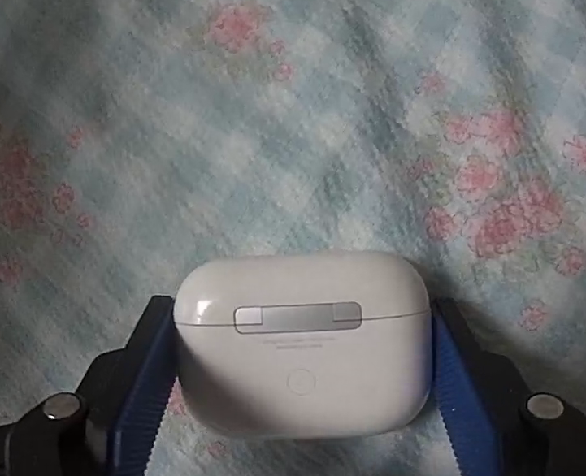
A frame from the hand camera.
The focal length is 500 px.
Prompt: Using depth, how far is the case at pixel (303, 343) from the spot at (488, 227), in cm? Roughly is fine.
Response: Estimated: 6cm.

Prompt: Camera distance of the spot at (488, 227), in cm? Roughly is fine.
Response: Estimated at 12cm.

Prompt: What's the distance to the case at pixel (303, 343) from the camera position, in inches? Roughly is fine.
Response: I'd say 4in.

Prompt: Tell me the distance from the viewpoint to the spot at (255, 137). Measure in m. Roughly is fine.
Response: About 0.13m.

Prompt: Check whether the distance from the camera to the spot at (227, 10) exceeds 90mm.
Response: yes

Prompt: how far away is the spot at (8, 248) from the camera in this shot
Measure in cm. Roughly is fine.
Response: 13cm or so.

